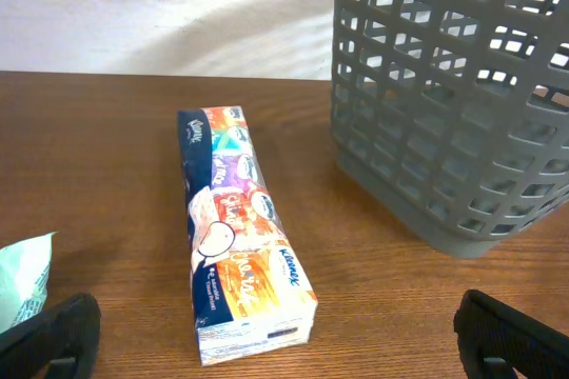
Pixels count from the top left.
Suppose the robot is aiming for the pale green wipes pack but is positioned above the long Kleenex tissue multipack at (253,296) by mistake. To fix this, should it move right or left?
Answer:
left
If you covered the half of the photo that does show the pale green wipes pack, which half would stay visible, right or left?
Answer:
right
